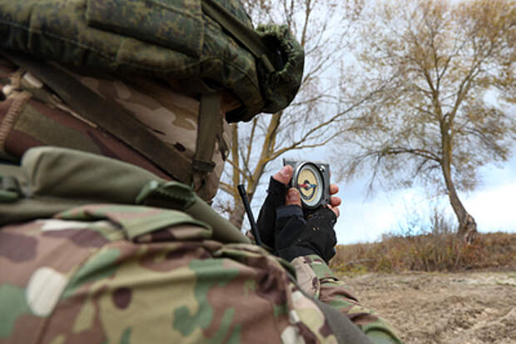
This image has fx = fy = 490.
Query: Out of the black antenna @ (249, 213) and the black strap @ (207, 132), which is closer in?
Result: the black strap
Query: How far is point (175, 158) from where the picture was taken? No need to be exact.
Result: roughly 0.58 meters
Query: Is point (207, 129) further away from the camera than point (60, 199)? True or false?
Result: true
Query: Please report the distance between the lens and point (186, 288). No need to be exact.
Result: roughly 0.43 meters
Query: Estimate the real-world distance between the black strap @ (207, 132) and the black antenna @ (249, 213). No need to be exact.
Result: roughly 0.21 meters
